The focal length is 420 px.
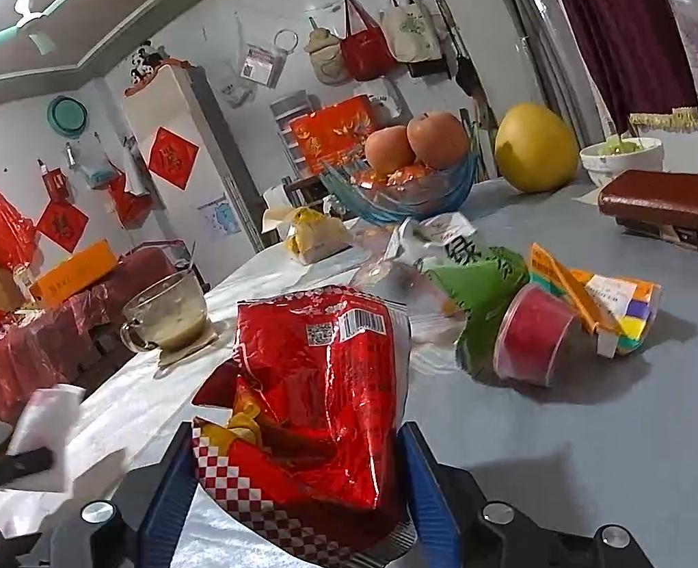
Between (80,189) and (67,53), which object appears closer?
(67,53)

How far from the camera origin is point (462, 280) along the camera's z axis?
22.2 centimetres

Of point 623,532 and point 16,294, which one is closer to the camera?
point 623,532

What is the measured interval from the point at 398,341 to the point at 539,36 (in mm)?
2398

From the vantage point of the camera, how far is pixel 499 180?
0.709 metres

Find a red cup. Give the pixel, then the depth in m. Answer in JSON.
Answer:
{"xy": [534, 334], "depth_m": 0.197}

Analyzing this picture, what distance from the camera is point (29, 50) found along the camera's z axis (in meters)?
1.652

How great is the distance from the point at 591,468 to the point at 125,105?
3034 millimetres

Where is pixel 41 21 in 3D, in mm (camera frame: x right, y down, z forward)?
(-1087, -1032, 1024)

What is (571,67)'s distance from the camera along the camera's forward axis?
1.230m

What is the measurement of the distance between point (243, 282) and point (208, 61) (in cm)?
245.4

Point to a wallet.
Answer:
[681,201]

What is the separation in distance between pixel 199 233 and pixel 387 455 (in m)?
2.793

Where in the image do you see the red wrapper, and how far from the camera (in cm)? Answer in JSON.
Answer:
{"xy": [319, 399], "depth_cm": 12.1}

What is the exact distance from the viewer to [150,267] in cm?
187.4

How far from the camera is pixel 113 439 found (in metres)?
0.320

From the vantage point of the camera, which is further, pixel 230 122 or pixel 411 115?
pixel 230 122

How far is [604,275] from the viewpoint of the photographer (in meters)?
0.287

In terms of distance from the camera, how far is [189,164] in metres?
2.462

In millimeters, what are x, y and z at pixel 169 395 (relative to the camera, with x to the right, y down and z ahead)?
(-173, 106, 372)
